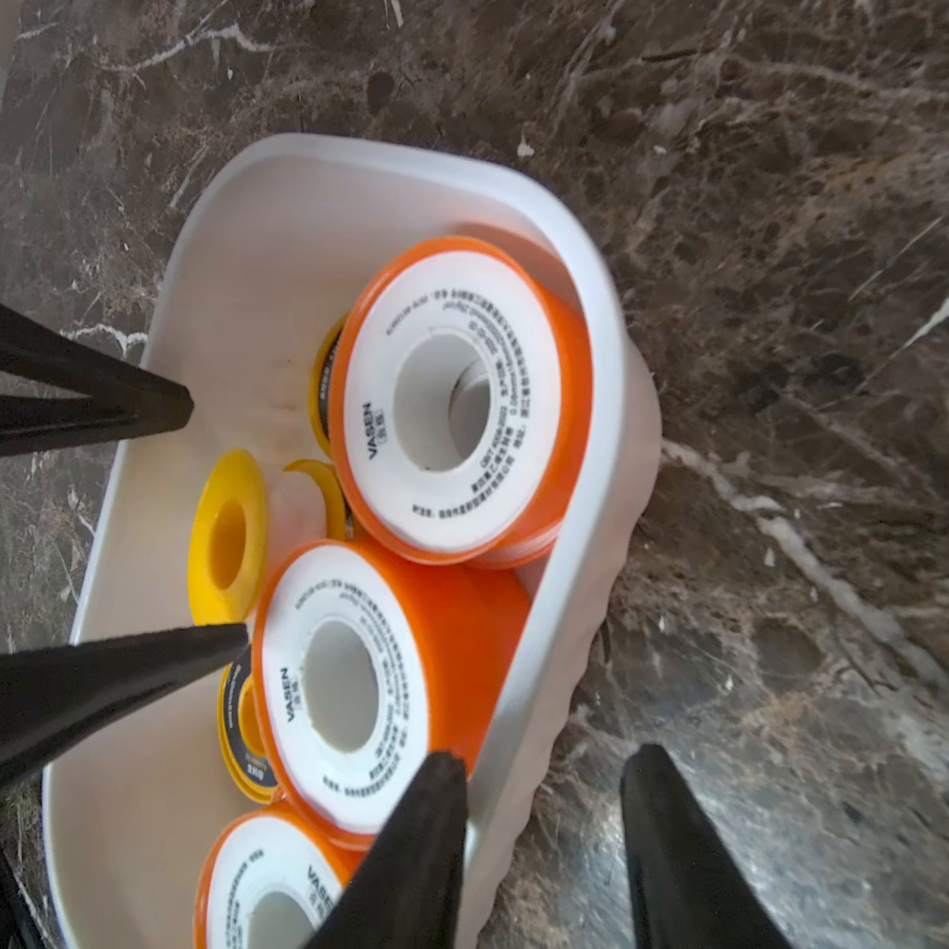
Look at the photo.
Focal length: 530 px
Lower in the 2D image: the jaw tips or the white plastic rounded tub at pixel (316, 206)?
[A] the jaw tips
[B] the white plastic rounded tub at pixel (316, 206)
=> A
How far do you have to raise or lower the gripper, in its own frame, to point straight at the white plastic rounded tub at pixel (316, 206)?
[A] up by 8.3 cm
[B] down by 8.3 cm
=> A
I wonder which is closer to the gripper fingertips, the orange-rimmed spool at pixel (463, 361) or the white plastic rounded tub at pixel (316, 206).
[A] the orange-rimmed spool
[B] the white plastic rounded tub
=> A
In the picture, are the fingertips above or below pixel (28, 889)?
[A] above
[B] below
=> A
